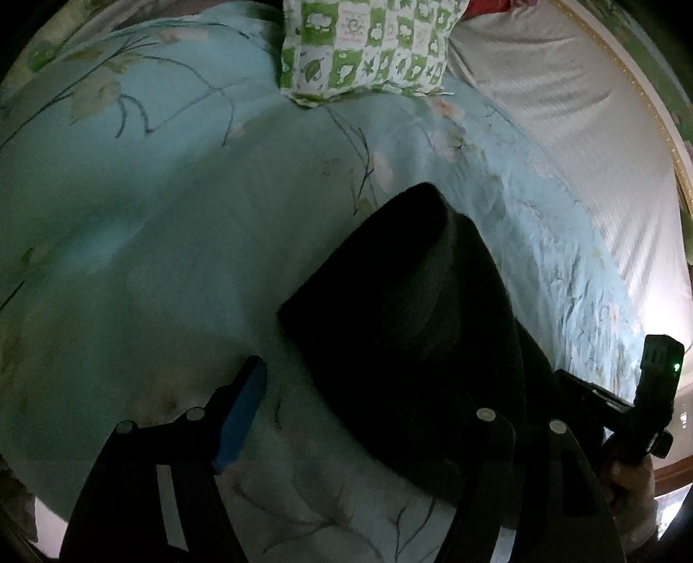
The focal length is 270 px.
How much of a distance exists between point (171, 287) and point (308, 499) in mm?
120

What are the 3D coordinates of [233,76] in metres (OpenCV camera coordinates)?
(-0.086, -0.171, 0.149)

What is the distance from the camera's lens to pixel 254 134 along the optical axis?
6.39 inches

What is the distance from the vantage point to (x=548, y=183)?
391 mm

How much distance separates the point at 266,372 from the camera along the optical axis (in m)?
0.11

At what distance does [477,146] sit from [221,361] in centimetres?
42.9

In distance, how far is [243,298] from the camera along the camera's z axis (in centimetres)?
12.4

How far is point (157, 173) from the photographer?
110mm

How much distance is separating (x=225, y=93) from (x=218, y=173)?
0.07m

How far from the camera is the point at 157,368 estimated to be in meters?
0.09

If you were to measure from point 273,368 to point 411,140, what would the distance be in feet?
0.80

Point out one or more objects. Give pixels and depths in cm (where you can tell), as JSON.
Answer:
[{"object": "striped sheet", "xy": [584, 129]}, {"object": "light blue floral bedspread", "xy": [173, 225], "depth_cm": 11.7}, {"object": "black pants", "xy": [407, 328]}]

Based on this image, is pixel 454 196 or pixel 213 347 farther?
pixel 454 196

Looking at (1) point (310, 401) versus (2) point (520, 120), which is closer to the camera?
(1) point (310, 401)

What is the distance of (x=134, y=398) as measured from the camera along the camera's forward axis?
83 mm

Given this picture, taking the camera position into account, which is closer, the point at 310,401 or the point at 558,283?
the point at 310,401

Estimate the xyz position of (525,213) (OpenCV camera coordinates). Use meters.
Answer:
(0.273, -0.115, 0.317)

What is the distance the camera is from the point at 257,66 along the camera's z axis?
0.582ft
